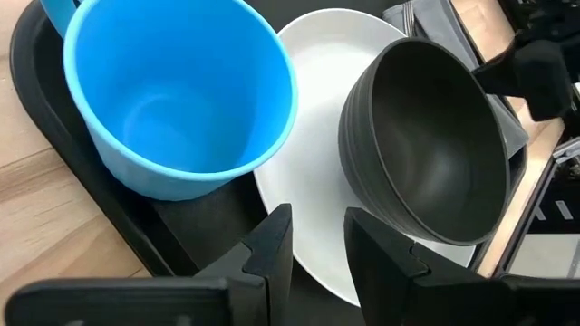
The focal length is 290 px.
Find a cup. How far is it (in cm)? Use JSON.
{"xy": [173, 100], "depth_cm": 18.3}
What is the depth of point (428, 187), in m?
0.249
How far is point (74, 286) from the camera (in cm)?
3.5
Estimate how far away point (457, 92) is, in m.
0.241
